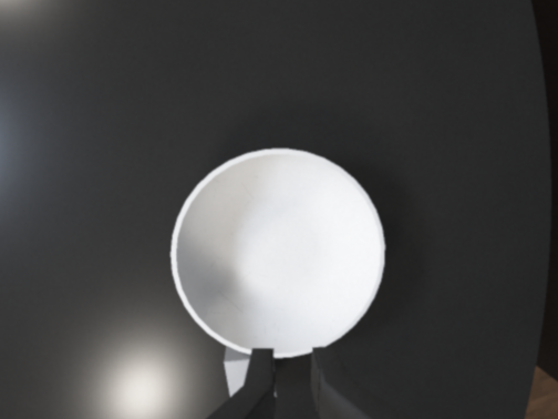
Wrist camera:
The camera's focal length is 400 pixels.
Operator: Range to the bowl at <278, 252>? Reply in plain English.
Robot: From the lens, the bowl at <278, 252> is about 27.8 cm away.
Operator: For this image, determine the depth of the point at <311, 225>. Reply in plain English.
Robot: The point at <311, 225> has a depth from the camera of 27.8 cm.
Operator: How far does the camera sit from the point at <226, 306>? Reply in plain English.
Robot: The estimated depth of the point at <226, 306> from the camera is 27.1 cm.
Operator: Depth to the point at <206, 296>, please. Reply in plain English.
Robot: The distance from the camera to the point at <206, 296> is 26.4 cm.
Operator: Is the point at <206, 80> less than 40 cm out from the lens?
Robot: yes
